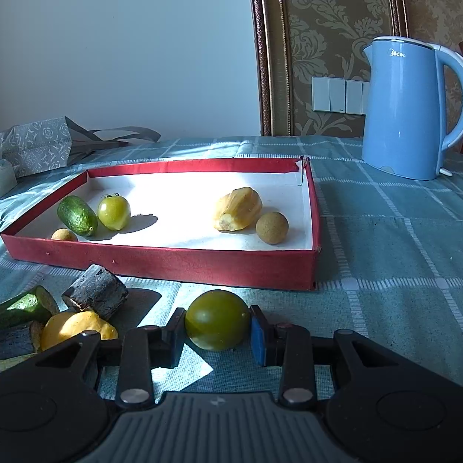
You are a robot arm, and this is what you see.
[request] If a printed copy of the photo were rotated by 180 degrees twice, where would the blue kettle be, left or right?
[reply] Right.
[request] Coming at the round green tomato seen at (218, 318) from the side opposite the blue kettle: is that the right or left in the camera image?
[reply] Left.
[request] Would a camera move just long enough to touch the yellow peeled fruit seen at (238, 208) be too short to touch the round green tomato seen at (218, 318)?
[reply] No.
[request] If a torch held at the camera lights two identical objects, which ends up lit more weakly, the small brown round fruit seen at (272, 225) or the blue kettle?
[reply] The blue kettle.
